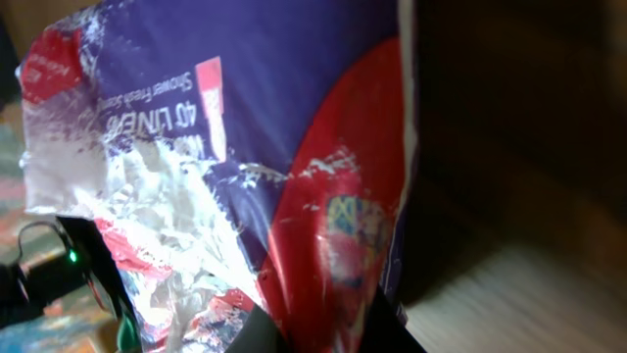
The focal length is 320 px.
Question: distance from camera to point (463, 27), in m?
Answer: From the viewpoint of this photo, point (463, 27) is 0.07 metres away.

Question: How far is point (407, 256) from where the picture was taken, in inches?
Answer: Point (407, 256) sits 4 inches from the camera.

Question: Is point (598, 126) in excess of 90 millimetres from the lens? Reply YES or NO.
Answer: NO.

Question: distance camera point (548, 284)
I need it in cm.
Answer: Along the camera's viewing axis, point (548, 284) is 8 centimetres out.

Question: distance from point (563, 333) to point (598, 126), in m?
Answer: Point (563, 333) and point (598, 126) are 0.05 metres apart.

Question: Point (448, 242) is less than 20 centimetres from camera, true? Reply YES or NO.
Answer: YES.

